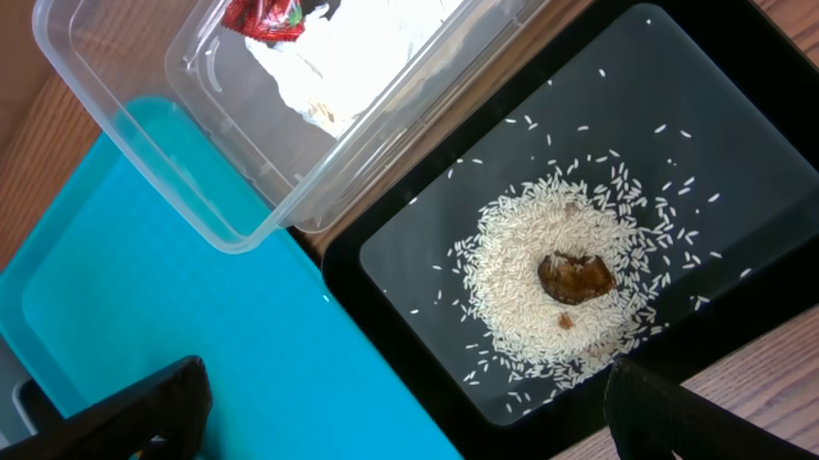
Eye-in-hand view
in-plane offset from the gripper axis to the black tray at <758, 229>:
right 20 cm and down 3 cm
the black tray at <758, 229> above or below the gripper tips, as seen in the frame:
above
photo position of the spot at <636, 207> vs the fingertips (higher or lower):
higher
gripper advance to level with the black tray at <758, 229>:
15 cm
